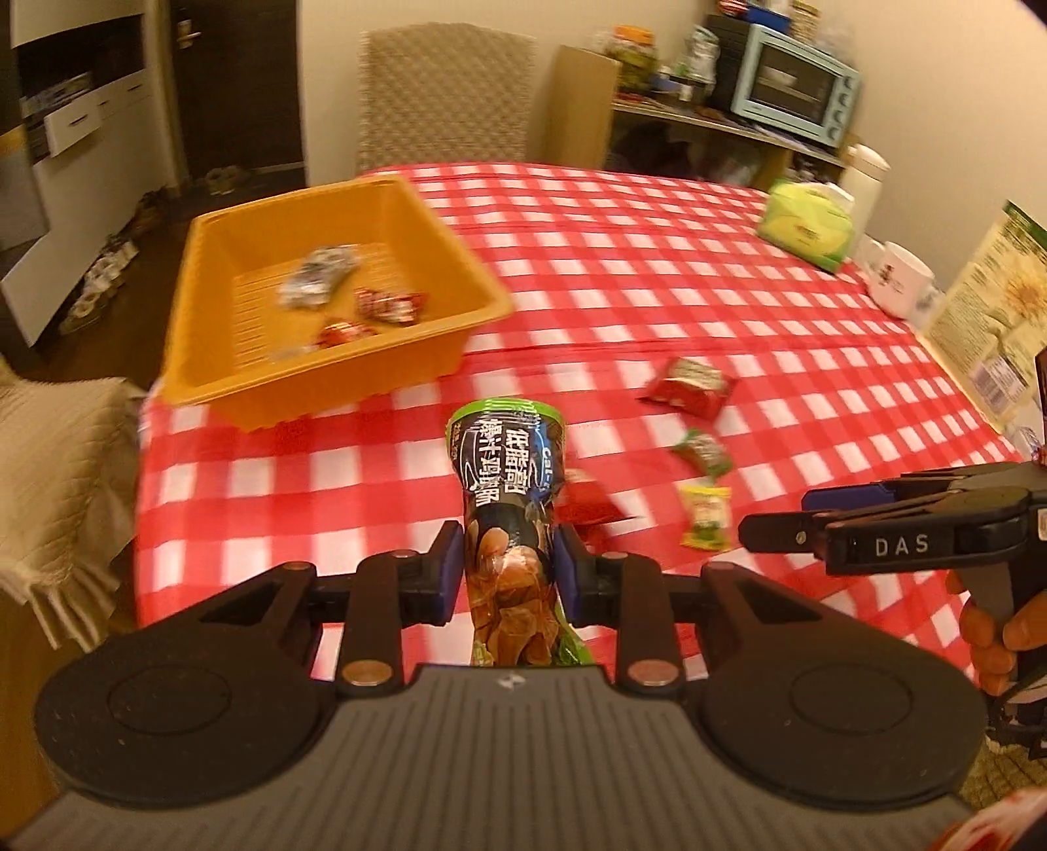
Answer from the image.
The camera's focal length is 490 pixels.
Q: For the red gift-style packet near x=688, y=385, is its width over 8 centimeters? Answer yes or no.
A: No
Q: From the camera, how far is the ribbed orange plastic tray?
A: Roughly 33.6 centimeters from the viewpoint.
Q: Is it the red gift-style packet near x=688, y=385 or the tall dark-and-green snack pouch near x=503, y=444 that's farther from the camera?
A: The more distant is the red gift-style packet.
